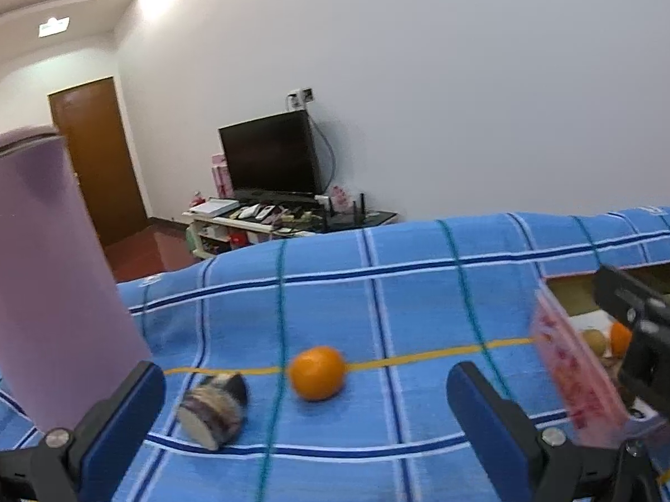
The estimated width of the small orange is four centimetres.
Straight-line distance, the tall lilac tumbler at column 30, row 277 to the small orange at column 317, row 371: twenty centimetres.
